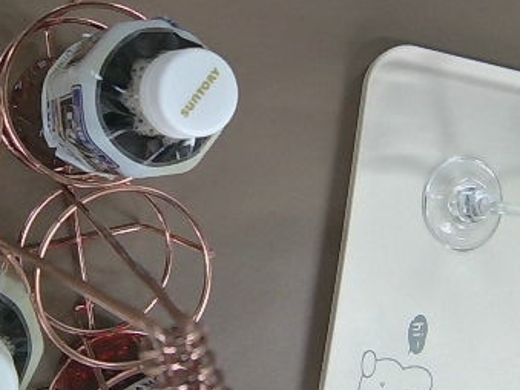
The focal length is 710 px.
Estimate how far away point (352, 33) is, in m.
0.503
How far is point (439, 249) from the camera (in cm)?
52.5
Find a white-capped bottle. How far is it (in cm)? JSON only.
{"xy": [140, 97], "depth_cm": 24.2}
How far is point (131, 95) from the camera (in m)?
0.257
